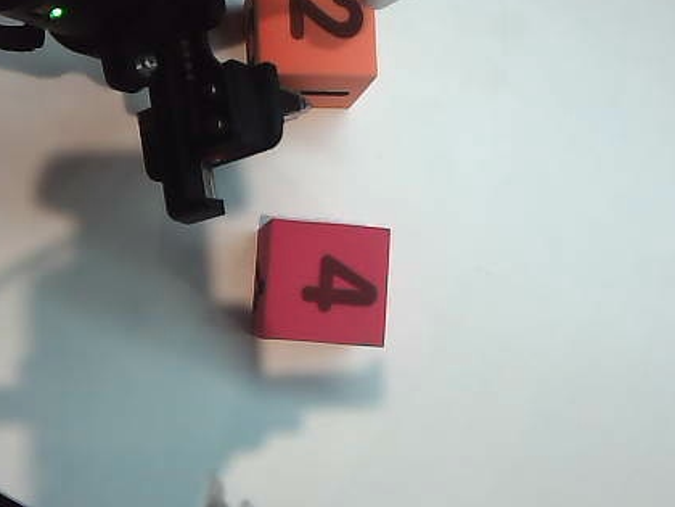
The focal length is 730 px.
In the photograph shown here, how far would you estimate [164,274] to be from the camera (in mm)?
334

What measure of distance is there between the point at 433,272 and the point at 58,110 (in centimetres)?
19.3

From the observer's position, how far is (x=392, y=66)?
0.366 metres

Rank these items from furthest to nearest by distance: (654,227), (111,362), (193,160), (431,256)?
(654,227) > (431,256) > (111,362) > (193,160)

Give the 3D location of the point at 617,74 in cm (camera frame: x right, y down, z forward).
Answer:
(14.7, -9.4, 39.4)

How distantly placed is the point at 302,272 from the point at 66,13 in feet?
0.448

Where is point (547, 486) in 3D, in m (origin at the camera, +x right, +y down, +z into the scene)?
(0.103, 0.115, 0.368)

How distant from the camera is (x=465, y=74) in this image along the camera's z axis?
0.375 meters

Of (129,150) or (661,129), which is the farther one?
(661,129)

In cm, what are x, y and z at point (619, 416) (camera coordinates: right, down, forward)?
(14.2, 8.2, 38.0)

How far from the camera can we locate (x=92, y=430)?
322mm

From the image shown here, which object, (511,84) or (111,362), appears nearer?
(111,362)

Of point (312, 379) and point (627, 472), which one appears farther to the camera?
point (627, 472)

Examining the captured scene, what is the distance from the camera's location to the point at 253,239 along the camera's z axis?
0.344 metres

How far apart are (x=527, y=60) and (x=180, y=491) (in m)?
0.273

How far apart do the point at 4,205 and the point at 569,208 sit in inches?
10.82

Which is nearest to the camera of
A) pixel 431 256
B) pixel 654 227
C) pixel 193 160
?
pixel 193 160

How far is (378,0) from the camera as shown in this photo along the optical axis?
232 mm

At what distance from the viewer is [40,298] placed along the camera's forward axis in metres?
0.321

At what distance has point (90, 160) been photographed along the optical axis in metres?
0.330

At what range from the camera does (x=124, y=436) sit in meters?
0.325

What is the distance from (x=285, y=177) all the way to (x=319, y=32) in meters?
0.074

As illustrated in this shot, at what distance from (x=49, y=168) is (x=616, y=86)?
0.950 feet
